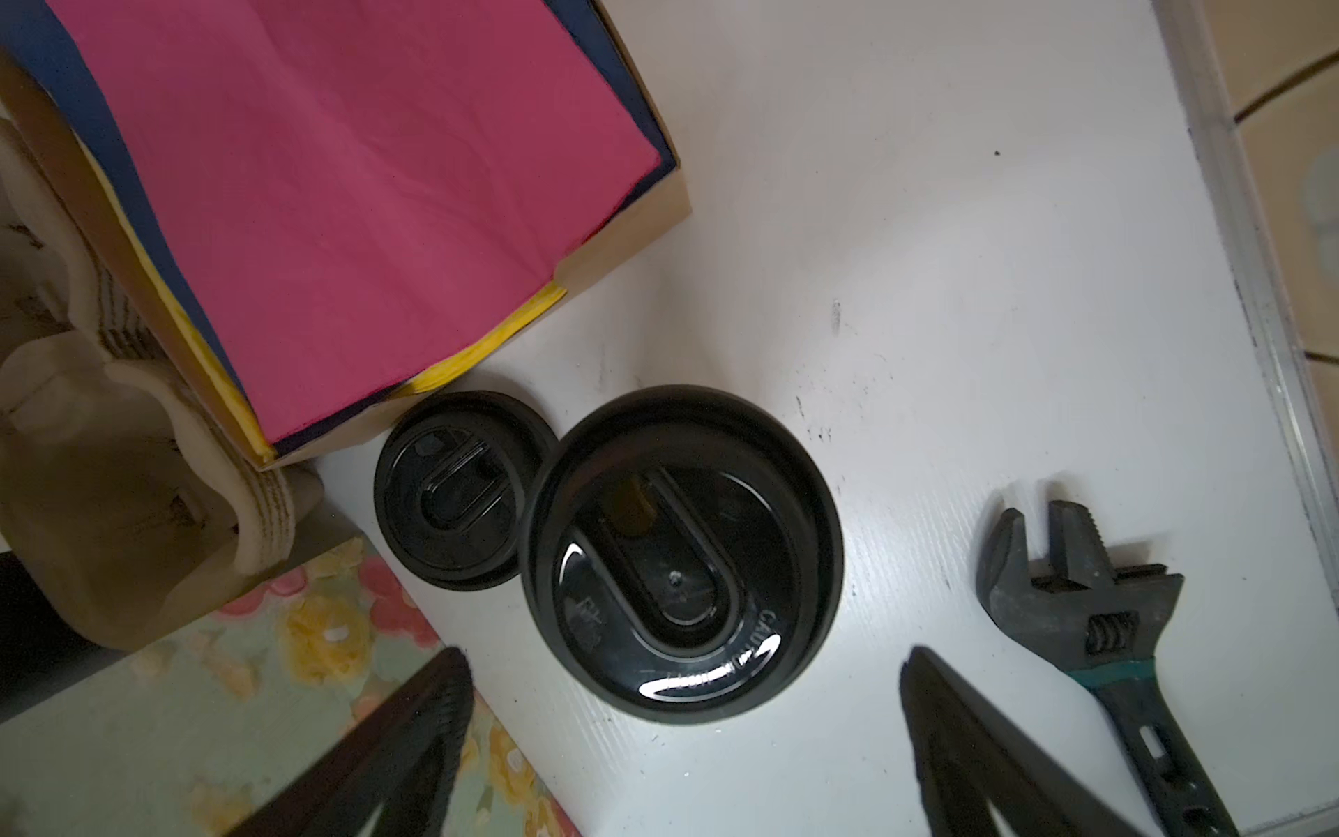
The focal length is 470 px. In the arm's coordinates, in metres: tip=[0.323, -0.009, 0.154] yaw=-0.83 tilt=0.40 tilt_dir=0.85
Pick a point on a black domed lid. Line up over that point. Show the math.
Black domed lid: at (462, 455)
Spot straight below the gripper: (686, 617)
Error right in the picture: about -0.106 m
Error up in the picture: about 0.023 m
Picture right, in the arm's axes = (cos(yaw), sin(yaw)) = (cos(-0.83), sin(-0.83)) = (0.675, -0.738)
Picture up, in the arm's axes = (-sin(yaw), cos(yaw)) = (0.738, 0.675)
Move = error right * picture right + error up * picture up = -0.106 * (0.675, -0.738) + 0.023 * (0.738, 0.675) = (-0.055, 0.094) m
Goal = tip + move = (0.323, -0.009) + (-0.055, 0.094) = (0.268, 0.085) m
Distance to move = sqrt((-0.055)^2 + 0.094^2) = 0.109 m
Lined up before moving (within 0.02 m)? 0.109 >= 0.02, so no
